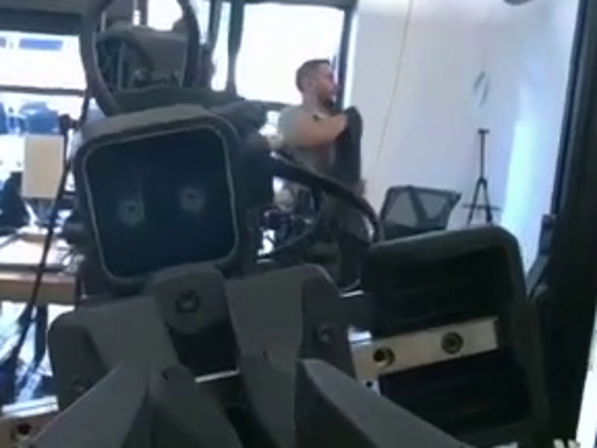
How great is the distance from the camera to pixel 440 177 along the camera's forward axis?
420.9 cm

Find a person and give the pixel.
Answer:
(322, 106)

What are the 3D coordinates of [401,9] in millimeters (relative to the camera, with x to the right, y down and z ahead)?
(574, -1256, 4256)

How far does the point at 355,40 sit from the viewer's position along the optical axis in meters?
4.25

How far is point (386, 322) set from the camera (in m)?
0.20

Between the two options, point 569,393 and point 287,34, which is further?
point 287,34

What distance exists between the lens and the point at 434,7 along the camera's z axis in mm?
4257

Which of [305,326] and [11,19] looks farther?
[11,19]

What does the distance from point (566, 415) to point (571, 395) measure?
0.062 ft

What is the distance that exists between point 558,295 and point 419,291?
0.44 m

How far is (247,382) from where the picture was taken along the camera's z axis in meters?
0.16

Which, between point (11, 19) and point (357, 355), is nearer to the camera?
point (357, 355)

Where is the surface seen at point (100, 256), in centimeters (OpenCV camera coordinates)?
(-5.9, 0.9, 19.4)

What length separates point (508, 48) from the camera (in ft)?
13.96

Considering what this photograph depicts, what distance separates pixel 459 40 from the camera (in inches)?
167.38

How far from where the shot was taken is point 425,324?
20.2cm

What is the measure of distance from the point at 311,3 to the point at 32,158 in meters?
2.23

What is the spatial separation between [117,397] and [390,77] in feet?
14.08
